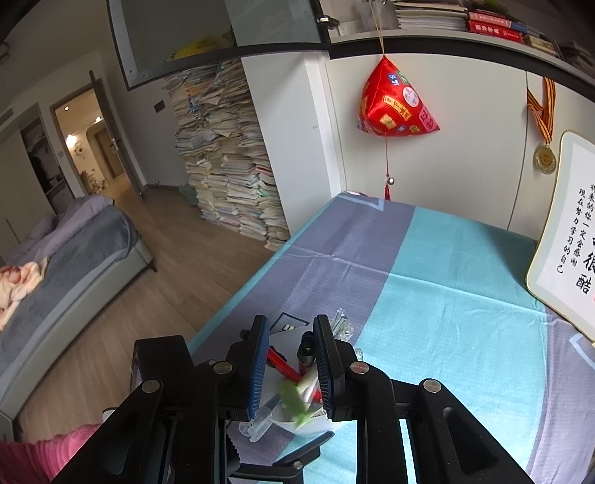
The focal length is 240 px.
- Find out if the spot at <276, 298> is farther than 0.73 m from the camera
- No
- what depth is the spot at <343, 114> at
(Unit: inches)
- Approximately 23.6 in
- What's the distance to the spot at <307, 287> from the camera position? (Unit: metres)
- Approximately 0.322 m
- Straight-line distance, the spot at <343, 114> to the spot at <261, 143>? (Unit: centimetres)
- Approximately 37.6 cm
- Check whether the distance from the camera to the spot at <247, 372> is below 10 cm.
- Yes
